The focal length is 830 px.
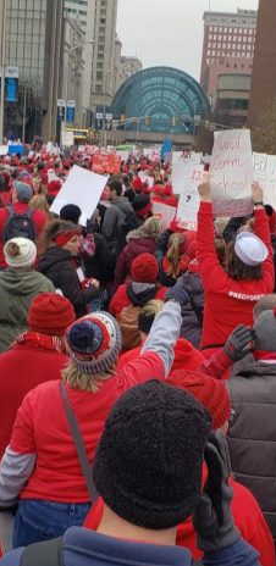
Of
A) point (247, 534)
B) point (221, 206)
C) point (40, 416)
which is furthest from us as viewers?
point (221, 206)

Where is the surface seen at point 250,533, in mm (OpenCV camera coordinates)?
(363, 807, 2622)

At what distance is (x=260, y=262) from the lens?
201 inches

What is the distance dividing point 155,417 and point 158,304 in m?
3.21

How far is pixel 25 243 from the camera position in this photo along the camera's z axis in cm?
580

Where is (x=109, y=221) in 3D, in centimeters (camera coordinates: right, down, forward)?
(-34, -73, 993)

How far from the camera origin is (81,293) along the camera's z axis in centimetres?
699

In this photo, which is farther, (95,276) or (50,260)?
(95,276)

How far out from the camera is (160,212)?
9.39 meters

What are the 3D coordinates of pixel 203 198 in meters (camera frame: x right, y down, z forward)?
(0.42, -0.54, 5.35)

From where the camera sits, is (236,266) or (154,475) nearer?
(154,475)

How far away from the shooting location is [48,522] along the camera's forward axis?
10.6 feet

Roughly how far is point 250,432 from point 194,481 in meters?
1.85

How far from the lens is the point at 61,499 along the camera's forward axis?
126 inches

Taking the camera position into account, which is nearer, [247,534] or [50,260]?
[247,534]

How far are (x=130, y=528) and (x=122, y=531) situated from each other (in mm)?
15

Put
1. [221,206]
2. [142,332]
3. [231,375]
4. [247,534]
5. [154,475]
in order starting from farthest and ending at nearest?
[221,206] → [142,332] → [231,375] → [247,534] → [154,475]

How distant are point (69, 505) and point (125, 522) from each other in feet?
5.49

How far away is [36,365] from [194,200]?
516cm

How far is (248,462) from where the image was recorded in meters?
3.49

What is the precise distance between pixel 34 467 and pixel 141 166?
2561 cm

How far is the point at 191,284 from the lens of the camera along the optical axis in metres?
6.32

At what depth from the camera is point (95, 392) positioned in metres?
3.17
